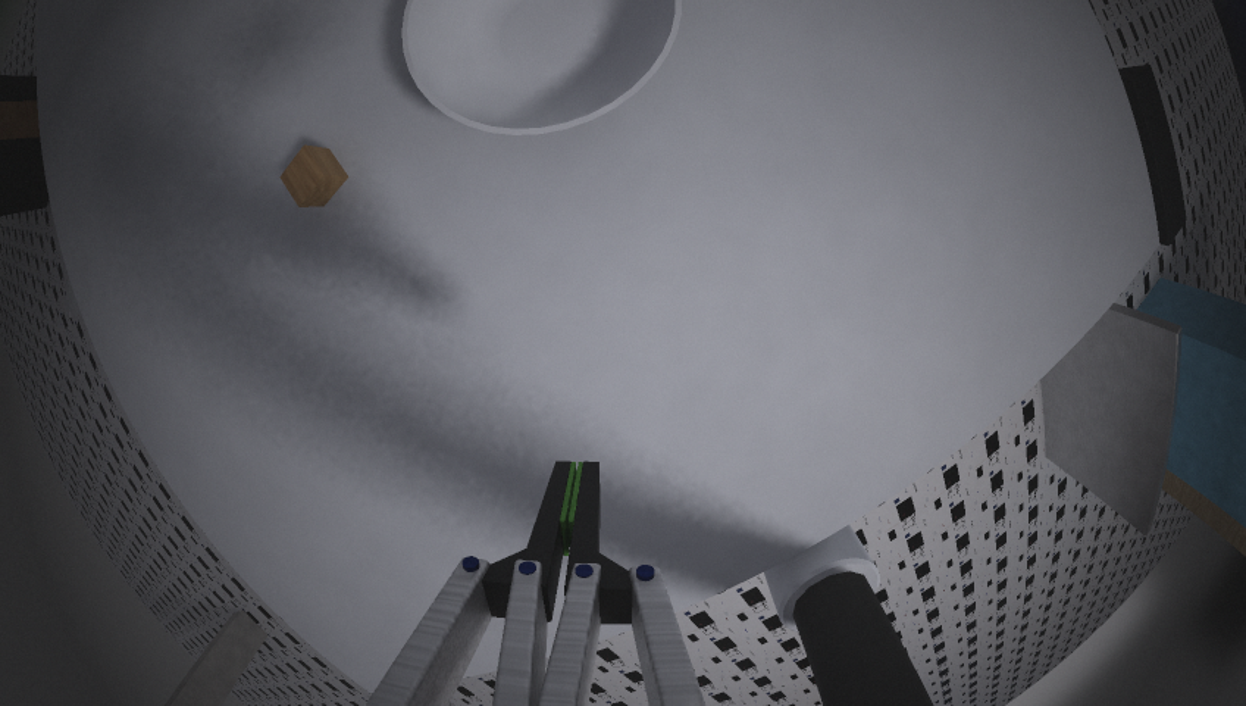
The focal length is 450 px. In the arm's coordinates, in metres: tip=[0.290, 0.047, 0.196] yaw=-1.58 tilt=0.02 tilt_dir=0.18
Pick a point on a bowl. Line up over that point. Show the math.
Bowl: at (535, 58)
Going straight down, the gripper lands at: (596, 376)
Gap right in the picture ≈ -0.033 m
Gap up in the picture ≈ 0.183 m
Picture right, in the arm's axes = (cos(yaw), sin(yaw)) = (cos(-1.58), sin(-1.58)) = (-0.009, -1.000)
Picture up, in the arm's axes = (-sin(yaw), cos(yaw)) = (1.000, -0.009)
Move = gap right × picture right + gap up × picture up = -0.033 × (-0.009, -1.000) + 0.183 × (1.000, -0.009) = (0.183, 0.031) m
Target = tip + move = (0.290, 0.047) + (0.183, 0.031) = (0.473, 0.078) m
Length of the move = √(0.183² + 0.031²) = 0.186 m
Lined up already (within 0.02 m)? 0.186 ≥ 0.02, so no
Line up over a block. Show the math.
Block: at (313, 177)
Going straight down, the gripper lands at: (596, 376)
Gap right in the picture ≈ -0.162 m
Gap up in the picture ≈ 0.126 m
Picture right, in the arm's axes = (cos(yaw), sin(yaw)) = (cos(-1.58), sin(-1.58)) = (-0.009, -1.000)
Picture up, in the arm's axes = (-sin(yaw), cos(yaw)) = (1.000, -0.009)
Move = gap right × picture right + gap up × picture up = -0.162 × (-0.009, -1.000) + 0.126 × (1.000, -0.009) = (0.127, 0.161) m
Target = tip + move = (0.290, 0.047) + (0.127, 0.161) = (0.417, 0.208) m
Length of the move = √(0.127² + 0.161²) = 0.205 m
Lined up already (within 0.02 m)? 0.205 ≥ 0.02, so no
